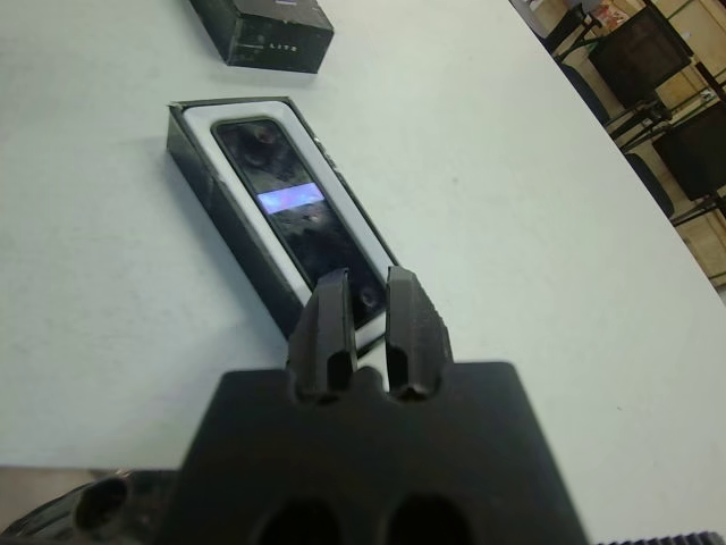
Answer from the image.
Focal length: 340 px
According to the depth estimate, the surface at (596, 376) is 219 mm from the camera.
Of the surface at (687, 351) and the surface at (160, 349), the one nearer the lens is the surface at (160, 349).
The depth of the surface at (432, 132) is 236 mm.
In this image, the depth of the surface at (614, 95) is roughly 2048 mm.
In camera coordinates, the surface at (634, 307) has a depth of 299 mm.
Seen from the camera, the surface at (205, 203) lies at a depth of 119 mm.
